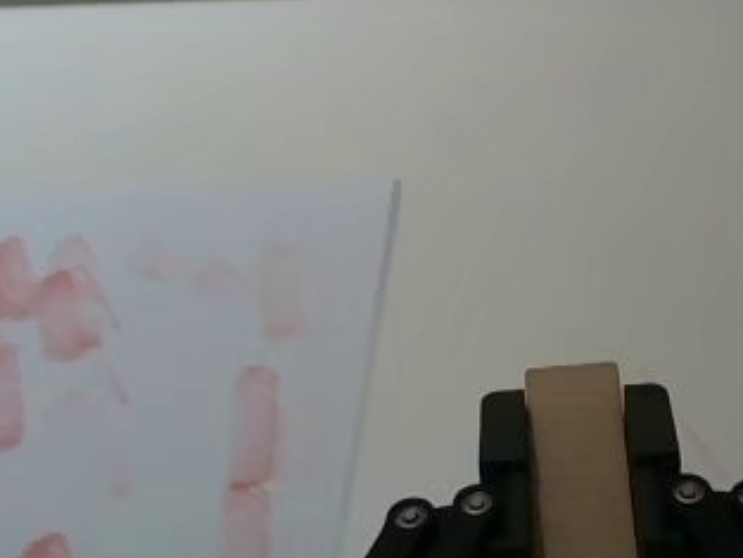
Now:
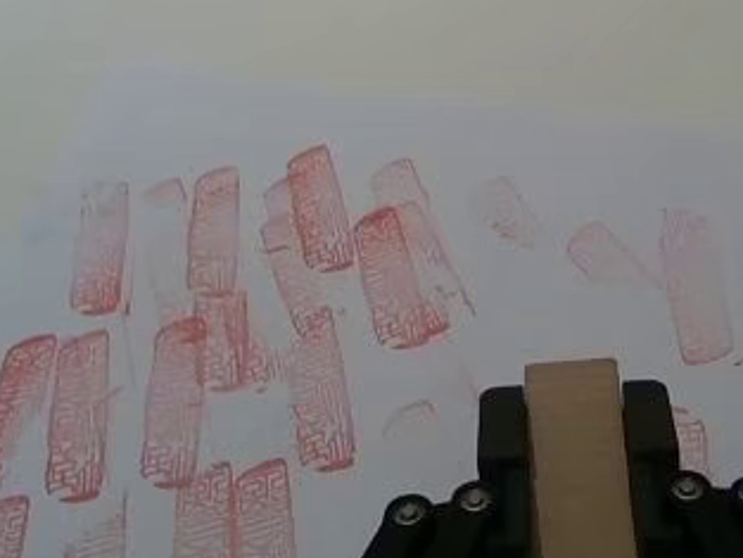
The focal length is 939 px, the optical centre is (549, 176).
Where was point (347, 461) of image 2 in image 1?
[19, 442]
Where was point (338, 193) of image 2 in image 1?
[25, 267]
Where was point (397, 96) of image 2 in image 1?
[76, 194]
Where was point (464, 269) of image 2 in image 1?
[116, 303]
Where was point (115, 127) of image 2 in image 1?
out of view
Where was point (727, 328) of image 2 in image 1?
[301, 313]
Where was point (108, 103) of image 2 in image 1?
out of view
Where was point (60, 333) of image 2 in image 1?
out of view
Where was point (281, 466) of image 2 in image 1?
out of view
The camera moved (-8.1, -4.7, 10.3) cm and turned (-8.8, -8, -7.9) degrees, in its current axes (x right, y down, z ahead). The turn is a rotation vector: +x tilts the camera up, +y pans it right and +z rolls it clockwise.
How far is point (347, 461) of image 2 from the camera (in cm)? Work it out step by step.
Match in image 1: (19, 442)
Lens distortion: small
With the camera's turn undone = (19, 442) rotated by (8.8, 8, 7.9) degrees = (172, 220)
Shift in y = 220 - 461 = -241 px
Pixels from centre = 220 - 176 = 44 px
Depth = (focal length * move down - pixels from centre * move ahead) / shift = (939 * (-4.7) - 44 * 10.3) / (-241) = (-4413.3 - 453.2) / (-241) = -4866.5 / (-241) = 20.2 cm
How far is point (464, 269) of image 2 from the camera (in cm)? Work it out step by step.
Match in image 1: (116, 303)
Lens distortion: small
With the camera's turn undone = (116, 303) rotated by (8.8, 8, 7.9) degrees = (265, 107)
Shift in x = 265 - 464 = -199 px
Pixels from centre = 265 - 549 = -284 px
Depth = (focal length * move right - pixels from centre * move ahead) / shift = (939 * (-8.1) - (-284) * 10.3) / (-199) = (-7605.9 - (-2925.2)) / (-199) = -4680.7 / (-199) = 23.5 cm
